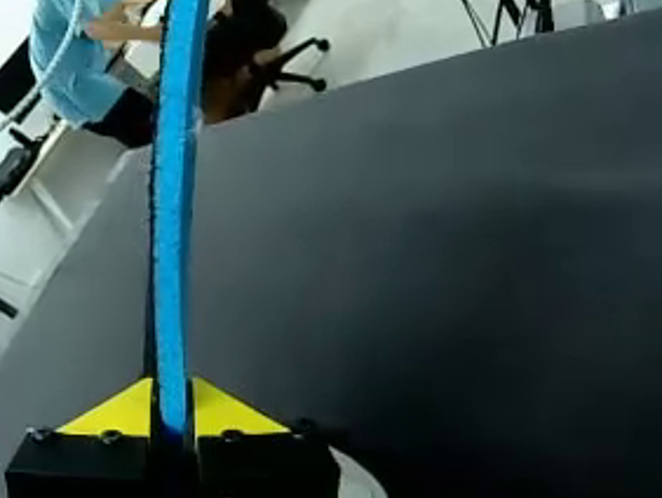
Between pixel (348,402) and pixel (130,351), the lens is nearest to pixel (348,402).
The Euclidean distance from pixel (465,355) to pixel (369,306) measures 7.8cm.
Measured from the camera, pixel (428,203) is 32.0cm away.
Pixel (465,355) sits 24.2cm from the camera.
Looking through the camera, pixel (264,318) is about 36.0cm away.
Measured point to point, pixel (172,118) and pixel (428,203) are 25.6cm apart.
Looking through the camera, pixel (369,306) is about 30.3cm away.
